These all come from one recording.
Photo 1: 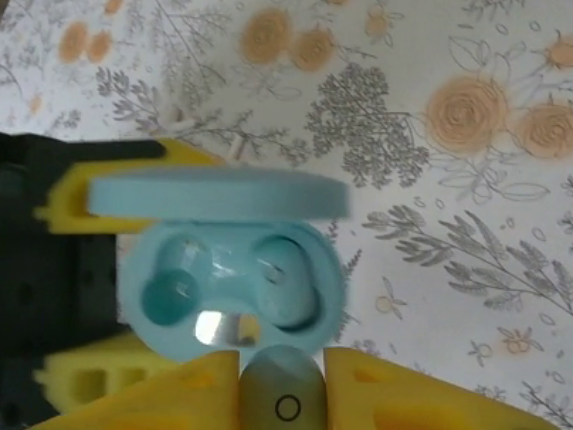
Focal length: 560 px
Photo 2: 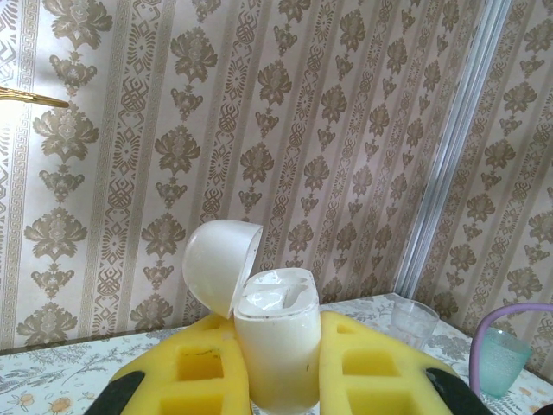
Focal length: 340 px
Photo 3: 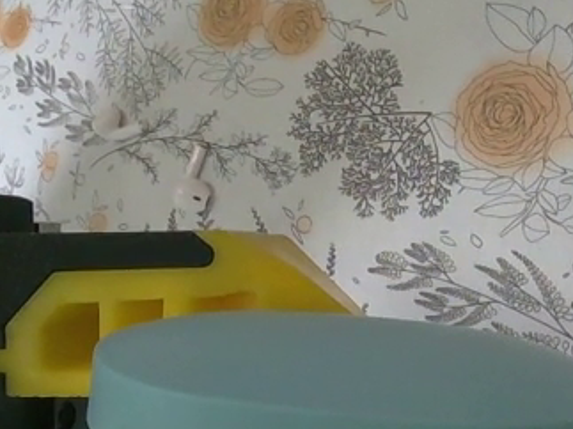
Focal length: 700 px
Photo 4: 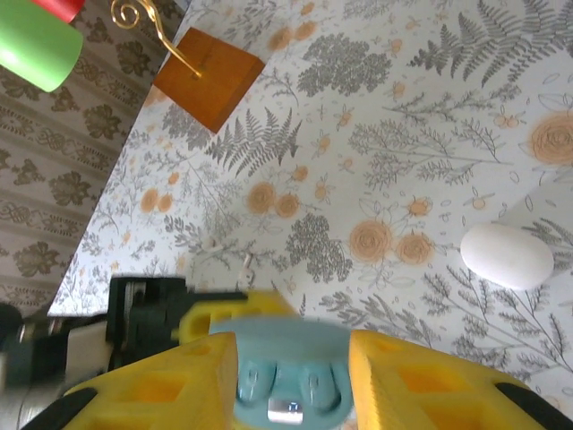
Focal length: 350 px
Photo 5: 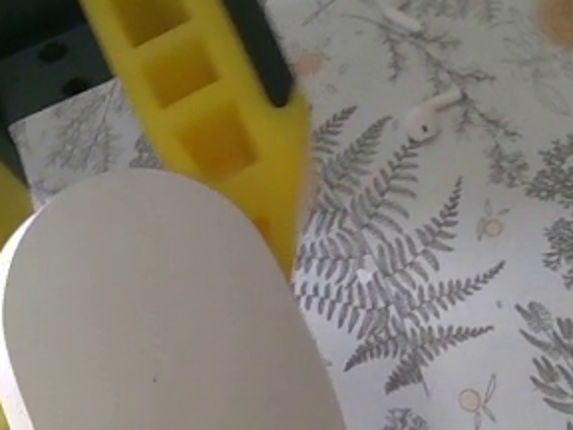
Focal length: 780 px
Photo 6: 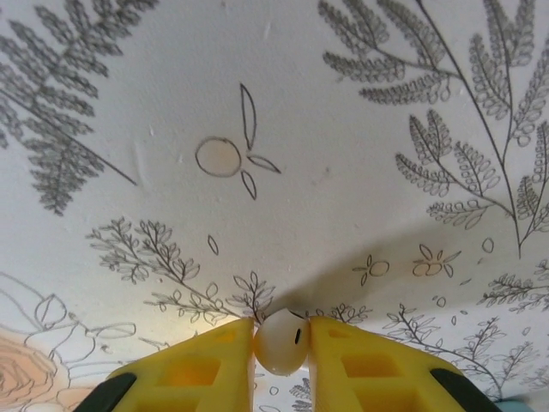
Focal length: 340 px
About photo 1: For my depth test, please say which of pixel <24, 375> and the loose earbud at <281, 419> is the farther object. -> Out of pixel <24, 375> and the loose earbud at <281, 419>, the one further from the camera is pixel <24, 375>.
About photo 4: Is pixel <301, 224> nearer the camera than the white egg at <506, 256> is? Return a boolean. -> false
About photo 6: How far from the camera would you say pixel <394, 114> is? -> Looking through the camera, pixel <394, 114> is about 0.062 m away.
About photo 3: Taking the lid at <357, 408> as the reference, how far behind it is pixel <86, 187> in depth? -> The additional distance from the camera to pixel <86, 187>, beyond the lid at <357, 408>, is 0.304 m.
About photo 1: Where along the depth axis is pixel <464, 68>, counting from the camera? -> Along the camera's viewing axis, pixel <464, 68> is 0.282 m out.
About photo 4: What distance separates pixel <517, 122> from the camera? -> As far as I can tell, pixel <517, 122> is 0.294 m from the camera.
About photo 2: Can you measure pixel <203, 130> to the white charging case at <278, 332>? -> The estimated distance from the white charging case at <278, 332> to pixel <203, 130> is 0.480 m.
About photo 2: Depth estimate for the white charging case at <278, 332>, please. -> The depth of the white charging case at <278, 332> is 0.070 m.
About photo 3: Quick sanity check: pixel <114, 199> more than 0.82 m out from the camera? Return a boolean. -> false
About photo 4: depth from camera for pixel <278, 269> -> The camera sees pixel <278, 269> at a depth of 0.376 m.
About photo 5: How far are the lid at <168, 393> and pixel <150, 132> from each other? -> The segment joining the lid at <168, 393> and pixel <150, 132> has a length of 0.044 m.
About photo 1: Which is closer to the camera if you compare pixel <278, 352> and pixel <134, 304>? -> Depth-wise, of pixel <278, 352> and pixel <134, 304>, the nearer is pixel <278, 352>.
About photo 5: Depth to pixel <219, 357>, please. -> Seen from the camera, pixel <219, 357> lies at a depth of 0.099 m.
